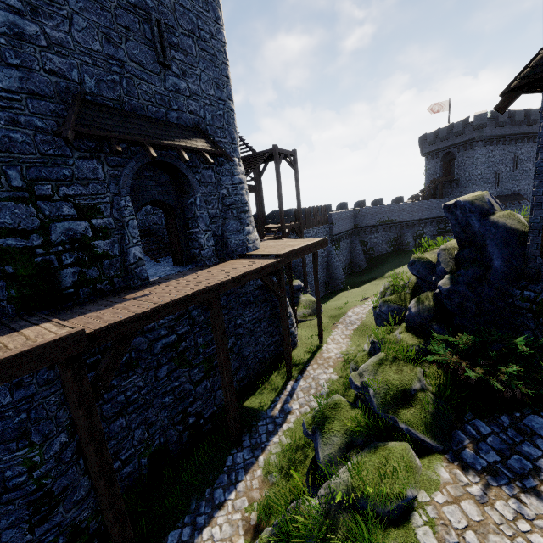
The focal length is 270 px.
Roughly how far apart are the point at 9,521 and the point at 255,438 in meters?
6.42

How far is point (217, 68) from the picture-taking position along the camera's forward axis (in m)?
12.0

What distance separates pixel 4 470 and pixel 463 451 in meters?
9.97

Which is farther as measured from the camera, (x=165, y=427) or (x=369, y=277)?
(x=369, y=277)

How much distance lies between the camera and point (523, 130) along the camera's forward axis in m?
36.4

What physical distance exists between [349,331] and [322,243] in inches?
232

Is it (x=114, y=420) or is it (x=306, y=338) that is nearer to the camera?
(x=114, y=420)

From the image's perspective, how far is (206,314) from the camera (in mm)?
11297

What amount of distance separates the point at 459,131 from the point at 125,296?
154ft

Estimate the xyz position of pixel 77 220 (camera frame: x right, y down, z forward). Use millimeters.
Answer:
(-5584, -1479, 7820)

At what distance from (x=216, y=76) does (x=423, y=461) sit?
50.0ft

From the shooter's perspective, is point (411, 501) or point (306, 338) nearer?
point (411, 501)

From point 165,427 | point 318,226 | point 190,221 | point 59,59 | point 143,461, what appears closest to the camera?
point 59,59

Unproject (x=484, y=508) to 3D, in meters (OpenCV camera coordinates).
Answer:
(3.72, 4.15, 4.75)

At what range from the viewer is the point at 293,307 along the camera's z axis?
17125mm

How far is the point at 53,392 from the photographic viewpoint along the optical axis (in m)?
6.72

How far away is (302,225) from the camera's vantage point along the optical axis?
78.6 ft

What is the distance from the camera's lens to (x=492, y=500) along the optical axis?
15.9ft

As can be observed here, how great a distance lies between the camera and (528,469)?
518cm

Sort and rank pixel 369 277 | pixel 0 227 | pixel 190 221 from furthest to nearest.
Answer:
1. pixel 369 277
2. pixel 190 221
3. pixel 0 227

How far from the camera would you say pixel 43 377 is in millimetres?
6613

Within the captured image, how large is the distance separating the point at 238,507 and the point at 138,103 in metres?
12.8

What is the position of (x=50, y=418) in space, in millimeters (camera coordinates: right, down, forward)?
(-5345, 3560, 6566)
